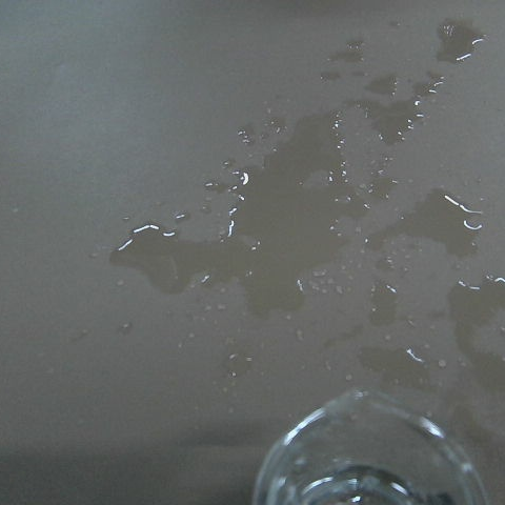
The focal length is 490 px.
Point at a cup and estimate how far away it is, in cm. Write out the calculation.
Location: (365, 451)
Edges: (273, 447), (459, 447)
Apparent span = 459 - 273 = 186 px
True span ≈ 6.6 cm
Distance = focal length × true span / apparent span = 490 × 6.6 / 186 = 17.4 cm
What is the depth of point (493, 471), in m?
0.17
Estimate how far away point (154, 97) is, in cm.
32.1
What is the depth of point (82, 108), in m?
0.32
